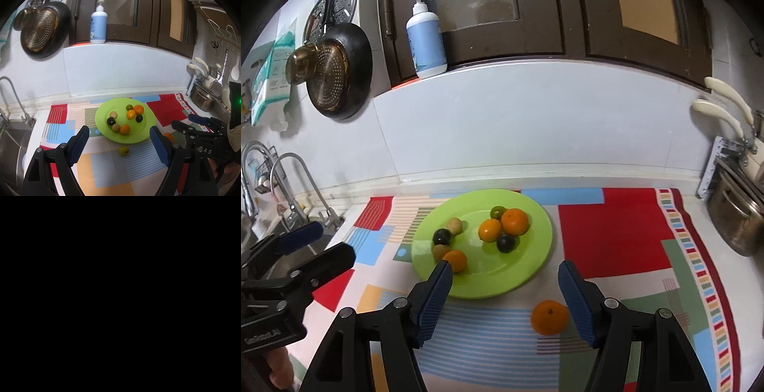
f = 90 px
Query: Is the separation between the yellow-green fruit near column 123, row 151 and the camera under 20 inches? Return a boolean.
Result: True
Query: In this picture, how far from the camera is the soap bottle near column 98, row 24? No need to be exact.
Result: 9 inches
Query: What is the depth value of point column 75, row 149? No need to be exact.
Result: 3 inches
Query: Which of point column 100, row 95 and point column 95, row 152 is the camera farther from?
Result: Point column 100, row 95
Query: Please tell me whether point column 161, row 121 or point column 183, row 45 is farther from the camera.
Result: Point column 183, row 45
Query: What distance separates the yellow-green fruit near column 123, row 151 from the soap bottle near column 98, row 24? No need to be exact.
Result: 16 inches
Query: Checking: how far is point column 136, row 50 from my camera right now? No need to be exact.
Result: 12 inches
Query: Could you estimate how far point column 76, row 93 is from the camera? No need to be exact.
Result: 14 inches
